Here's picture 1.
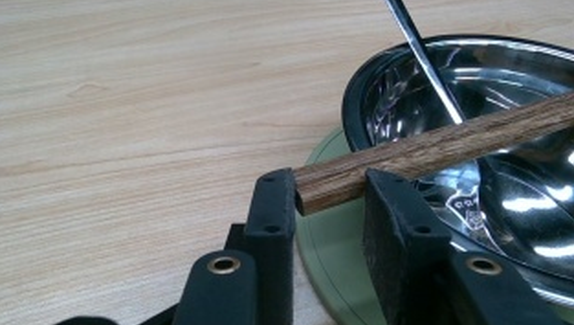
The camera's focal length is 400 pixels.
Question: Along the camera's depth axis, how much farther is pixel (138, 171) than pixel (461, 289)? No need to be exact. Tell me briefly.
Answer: Close to 122 millimetres.

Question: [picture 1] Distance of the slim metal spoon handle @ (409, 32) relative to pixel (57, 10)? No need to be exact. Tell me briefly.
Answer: approx 266 millimetres

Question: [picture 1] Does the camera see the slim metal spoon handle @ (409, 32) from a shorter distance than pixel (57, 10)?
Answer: Yes.

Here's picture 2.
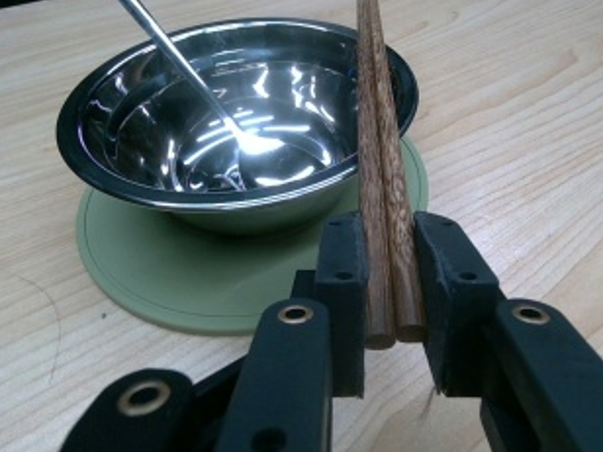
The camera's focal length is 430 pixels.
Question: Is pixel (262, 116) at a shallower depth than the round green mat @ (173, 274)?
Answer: No.

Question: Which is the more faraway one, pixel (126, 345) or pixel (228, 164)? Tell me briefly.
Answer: The more distant is pixel (228, 164).

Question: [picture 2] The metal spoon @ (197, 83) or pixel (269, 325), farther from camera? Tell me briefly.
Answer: Probably the metal spoon @ (197, 83).

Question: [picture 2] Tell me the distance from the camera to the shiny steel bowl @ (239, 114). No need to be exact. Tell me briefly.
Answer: Roughly 217 millimetres.

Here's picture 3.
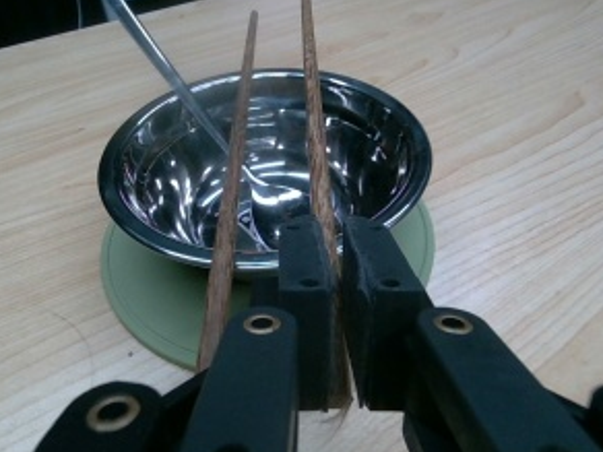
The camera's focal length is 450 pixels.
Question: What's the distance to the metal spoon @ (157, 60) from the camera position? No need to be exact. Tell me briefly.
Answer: Its depth is about 219 millimetres.

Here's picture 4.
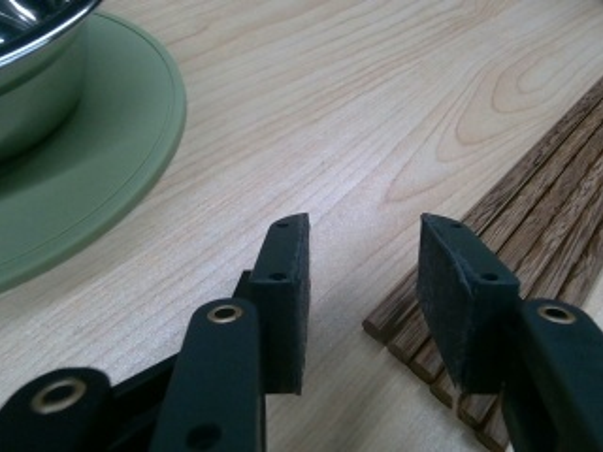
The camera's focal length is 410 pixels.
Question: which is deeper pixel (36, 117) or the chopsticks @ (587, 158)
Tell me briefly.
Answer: Farther: the chopsticks @ (587, 158)

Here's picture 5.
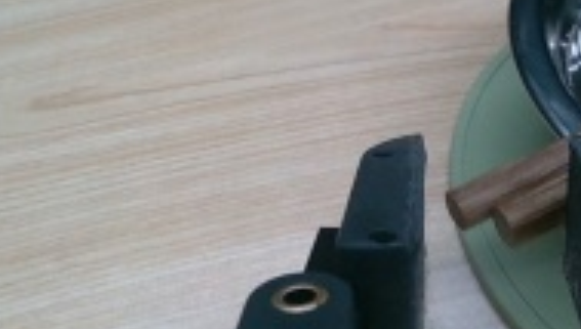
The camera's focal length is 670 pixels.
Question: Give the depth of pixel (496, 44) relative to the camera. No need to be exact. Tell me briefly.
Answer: The camera is 214 millimetres from pixel (496, 44).

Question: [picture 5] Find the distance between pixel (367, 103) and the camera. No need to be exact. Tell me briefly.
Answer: Somewhere near 208 millimetres.

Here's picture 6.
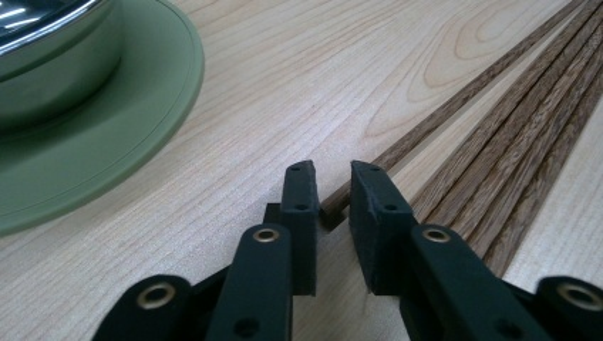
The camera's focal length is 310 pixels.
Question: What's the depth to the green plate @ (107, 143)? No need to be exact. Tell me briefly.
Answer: Depth: 122 millimetres.

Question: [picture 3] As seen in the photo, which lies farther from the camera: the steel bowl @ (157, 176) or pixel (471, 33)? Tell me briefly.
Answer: Pixel (471, 33) is the farther one.

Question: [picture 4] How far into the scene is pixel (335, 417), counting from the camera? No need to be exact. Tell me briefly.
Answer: 101 millimetres or so.

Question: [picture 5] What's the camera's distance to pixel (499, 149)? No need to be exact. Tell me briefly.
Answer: It's 179 millimetres away.

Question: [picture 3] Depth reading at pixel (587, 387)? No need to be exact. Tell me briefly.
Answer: Approximately 167 millimetres.

